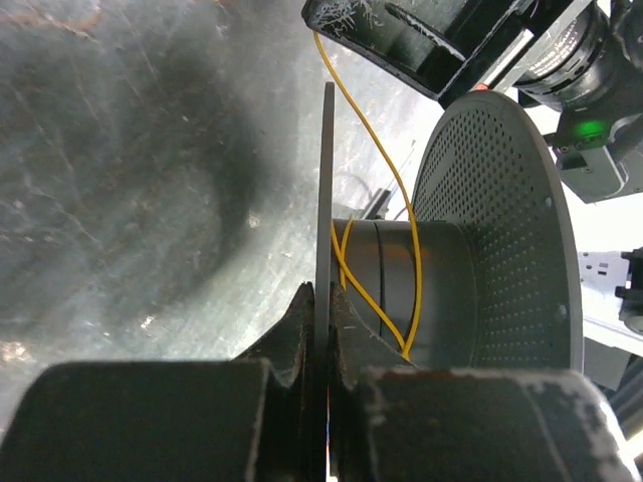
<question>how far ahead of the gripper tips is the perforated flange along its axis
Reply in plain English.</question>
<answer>Close to 1.2 inches.</answer>
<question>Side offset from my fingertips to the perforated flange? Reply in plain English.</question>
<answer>From here, 2.4 inches to the right.</answer>
